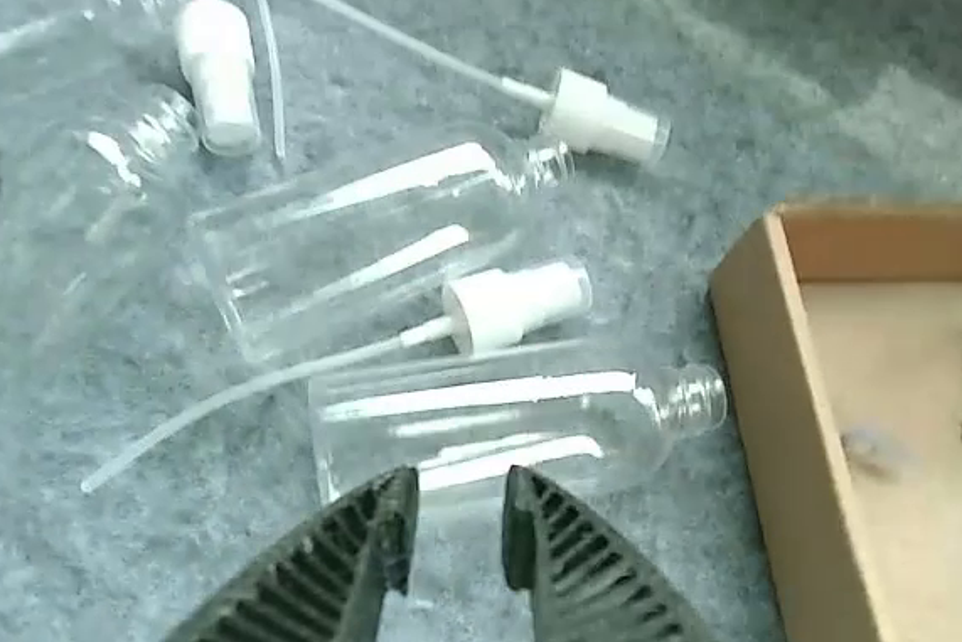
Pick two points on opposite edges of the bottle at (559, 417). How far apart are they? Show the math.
Physical span ~ 12.5 cm
Opposite edges: (314, 439), (725, 403)
Apparent span = sqrt((725 - 314)**2 + (439 - 403)**2) = 413 px
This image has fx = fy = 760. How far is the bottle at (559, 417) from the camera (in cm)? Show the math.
Distance = focal length * physical span / apparent span = 760 * 12.5 / 413 = 23.0 cm
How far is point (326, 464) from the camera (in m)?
0.211
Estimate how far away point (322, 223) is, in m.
0.238
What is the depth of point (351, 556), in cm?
10.0
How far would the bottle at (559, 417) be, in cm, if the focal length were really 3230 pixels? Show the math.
Distance = focal length * physical span / apparent span = 3230 * 12.5 / 413 = 97.8 cm
